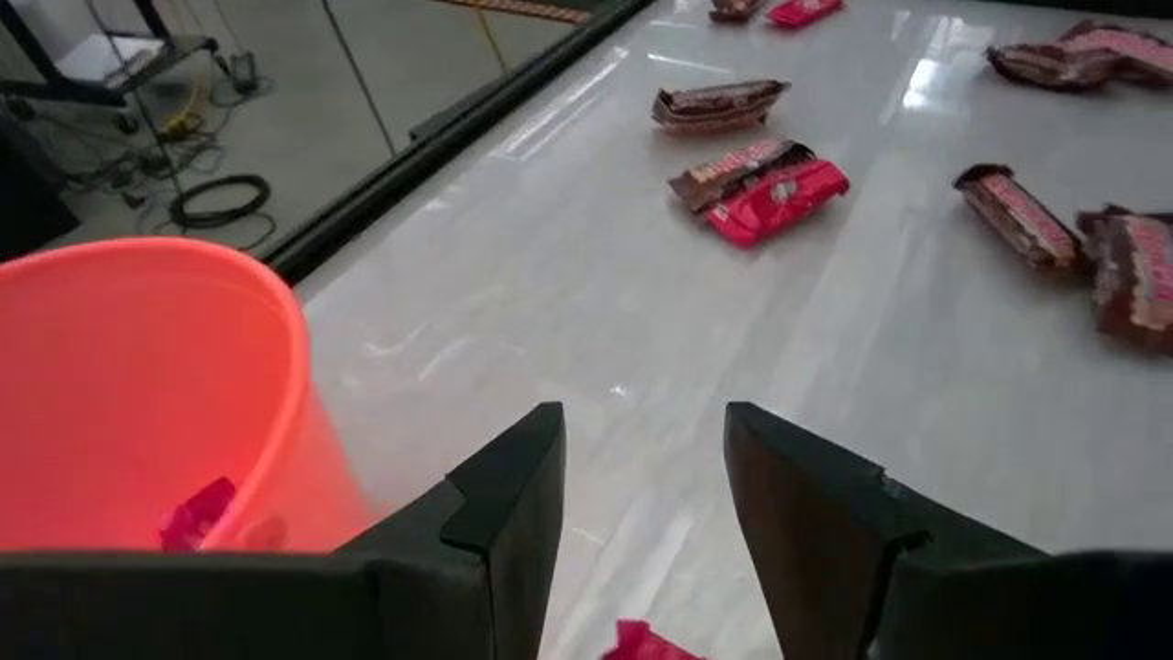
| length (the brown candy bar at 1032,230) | 84 millimeters |
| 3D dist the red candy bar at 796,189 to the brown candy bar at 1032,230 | 122 millimeters |
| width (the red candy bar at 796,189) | 34 millimeters |
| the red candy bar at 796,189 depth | 345 millimeters |
